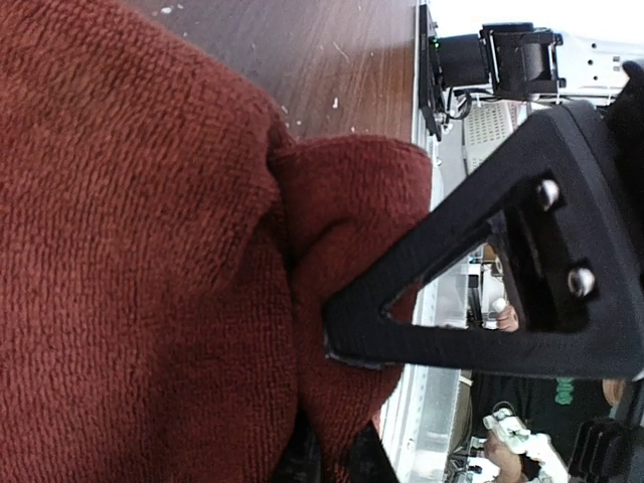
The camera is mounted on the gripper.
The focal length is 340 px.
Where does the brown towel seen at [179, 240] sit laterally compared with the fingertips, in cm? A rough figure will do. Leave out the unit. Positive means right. -3
